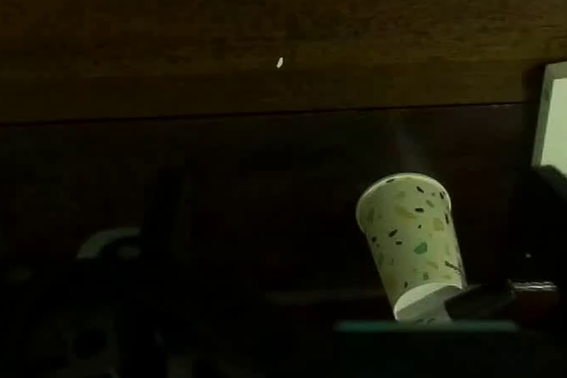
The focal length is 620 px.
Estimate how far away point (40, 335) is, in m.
0.10
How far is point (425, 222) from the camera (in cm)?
50.8
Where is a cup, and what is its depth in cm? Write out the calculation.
Location: (404, 205)
Edge pixels: (374, 258), (455, 234)
Span in the image = sqrt((455 - 374)^2 + (258 - 234)^2) = 84 px
Real span ≈ 6.8 cm
Depth = focal length * real span / span in the image = 620 * 6.8 / 84 = 50.2 cm
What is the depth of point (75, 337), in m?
0.11
